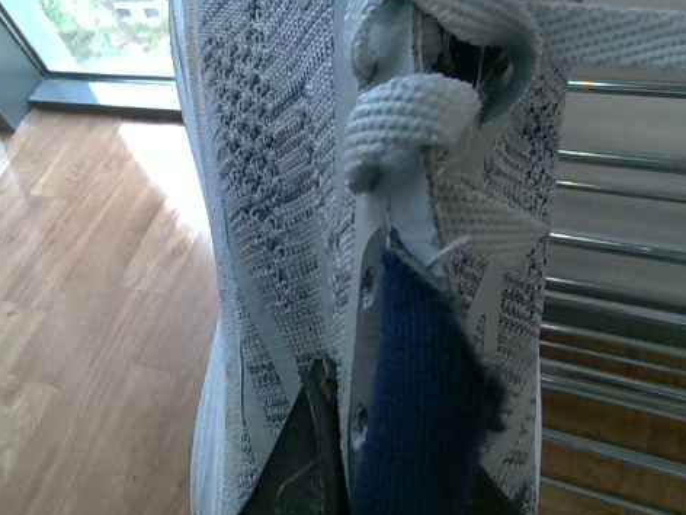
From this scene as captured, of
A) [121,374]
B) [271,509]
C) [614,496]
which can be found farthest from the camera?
[121,374]

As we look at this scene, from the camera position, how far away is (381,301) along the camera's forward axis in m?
0.071

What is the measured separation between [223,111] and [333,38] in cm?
3.1

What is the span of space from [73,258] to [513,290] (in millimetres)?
1067

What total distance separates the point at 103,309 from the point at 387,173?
98.0 centimetres

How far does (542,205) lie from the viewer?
10.5 cm

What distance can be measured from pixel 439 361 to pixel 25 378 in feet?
3.232

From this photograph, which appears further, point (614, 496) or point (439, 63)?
point (614, 496)

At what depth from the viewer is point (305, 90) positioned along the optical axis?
0.098 meters

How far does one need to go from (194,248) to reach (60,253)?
26.2 centimetres

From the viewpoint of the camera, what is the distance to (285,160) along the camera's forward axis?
0.339ft

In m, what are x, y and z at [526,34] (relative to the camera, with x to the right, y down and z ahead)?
(0.023, -0.028, 0.074)

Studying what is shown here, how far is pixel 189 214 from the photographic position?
1.072m

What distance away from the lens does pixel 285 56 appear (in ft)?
0.332

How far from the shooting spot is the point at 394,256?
0.223ft

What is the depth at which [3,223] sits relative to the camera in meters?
1.112

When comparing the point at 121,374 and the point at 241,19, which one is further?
the point at 121,374

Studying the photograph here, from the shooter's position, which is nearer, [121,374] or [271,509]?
[271,509]

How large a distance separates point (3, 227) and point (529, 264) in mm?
1231

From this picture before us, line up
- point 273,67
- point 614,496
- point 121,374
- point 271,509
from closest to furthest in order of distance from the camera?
point 271,509 < point 273,67 < point 614,496 < point 121,374

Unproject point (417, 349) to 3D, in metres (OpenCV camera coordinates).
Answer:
(0.008, 0.010, 0.067)

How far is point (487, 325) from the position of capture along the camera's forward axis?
0.336ft

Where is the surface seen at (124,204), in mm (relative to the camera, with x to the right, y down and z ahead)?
(-428, -104, 1106)
